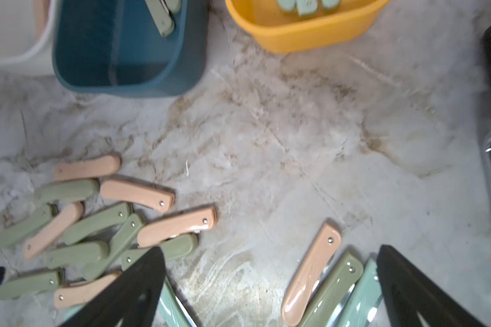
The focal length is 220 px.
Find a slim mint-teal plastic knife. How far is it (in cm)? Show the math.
Pixel: (358, 313)
Edges: (352, 292), (378, 305)
Span in pixels = √((378 − 352)² + (305 − 292)²) = 29 px
Actual span ≈ 2.6 cm
Distance from the camera = focal length × actual span / span in pixels = 220 × 2.6 / 29 = 19.7 cm
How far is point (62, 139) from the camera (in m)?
0.310
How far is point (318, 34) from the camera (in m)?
0.207
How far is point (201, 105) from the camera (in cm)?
27.3
